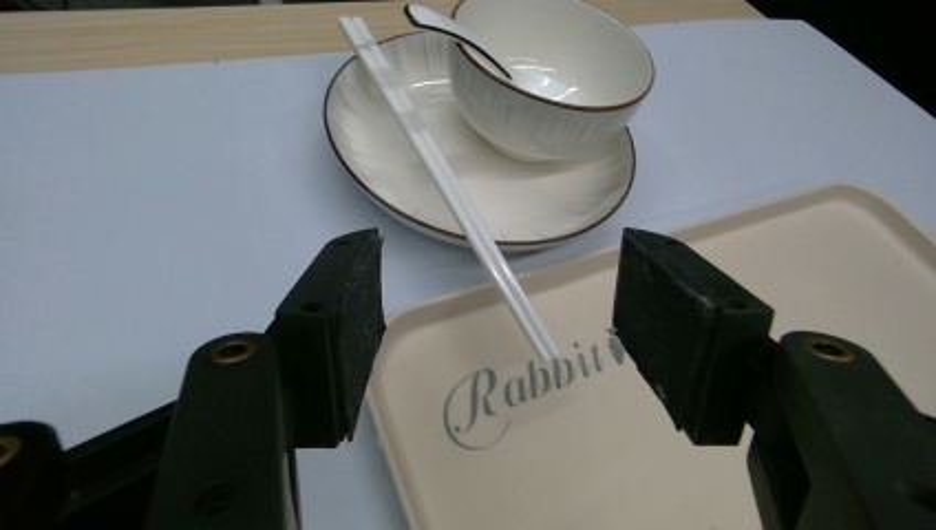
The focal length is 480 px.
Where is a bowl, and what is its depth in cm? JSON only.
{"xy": [555, 115], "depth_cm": 23.3}
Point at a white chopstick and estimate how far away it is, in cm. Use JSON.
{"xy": [358, 36], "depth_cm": 28.8}
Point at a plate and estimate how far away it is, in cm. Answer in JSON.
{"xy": [544, 202], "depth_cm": 28.4}
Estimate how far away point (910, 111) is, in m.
0.453
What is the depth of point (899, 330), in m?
0.287
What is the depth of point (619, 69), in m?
0.282
